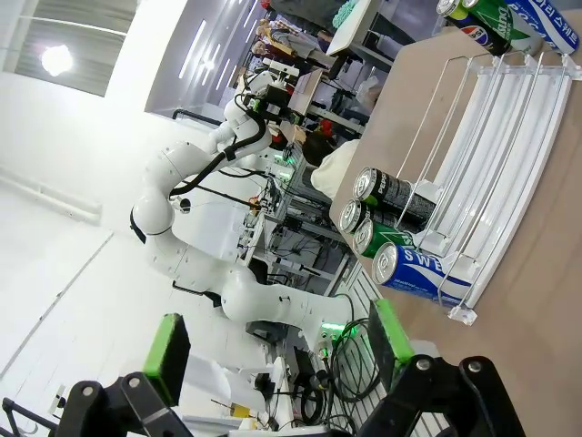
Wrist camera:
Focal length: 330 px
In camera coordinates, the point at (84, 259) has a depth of 3.25 metres.
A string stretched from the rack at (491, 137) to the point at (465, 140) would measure 0.06 metres.
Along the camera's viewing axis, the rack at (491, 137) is 0.43 metres out.
